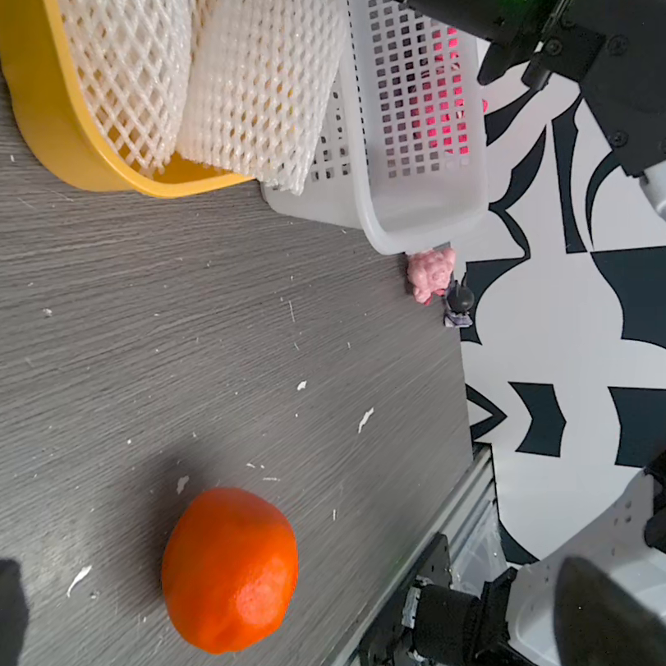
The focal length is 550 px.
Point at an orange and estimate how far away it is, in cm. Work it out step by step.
Location: (230, 558)
Opposite edges: (165, 548), (291, 596)
Size in the image = sqrt((291 - 165)**2 + (596 - 548)**2) = 135 px
Physical size ~ 7.1 cm
Distance = focal length * physical size / size in the image = 550 * 7.1 / 135 = 28.9 cm
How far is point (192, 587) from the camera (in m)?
0.282
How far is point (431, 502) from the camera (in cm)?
63.9
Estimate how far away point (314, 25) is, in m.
0.276
